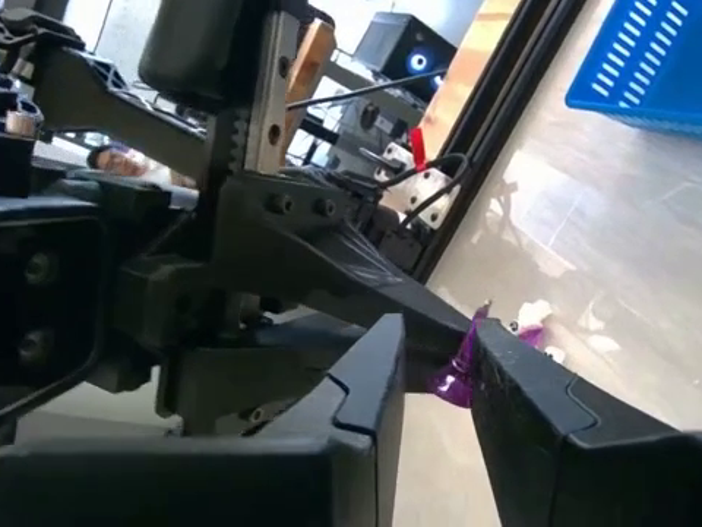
Operator: Sideways, where's the blue basket at (676, 53) compared to the fingertips?
(A) left 176 millimetres
(B) right 176 millimetres
Robot: B
Operator: I'm teleoperating. How do I nudge the gripper in its own frame to get to the small purple cone-shaped trinket at (452, 382)?
Robot: right 3 millimetres; down 17 millimetres; forward 8 millimetres
Operator: Looking at the wrist camera feed, what's the up/down separation between the blue basket at (676, 53) and the gripper's pointing line?
(A) down 75 millimetres
(B) up 75 millimetres
Robot: B
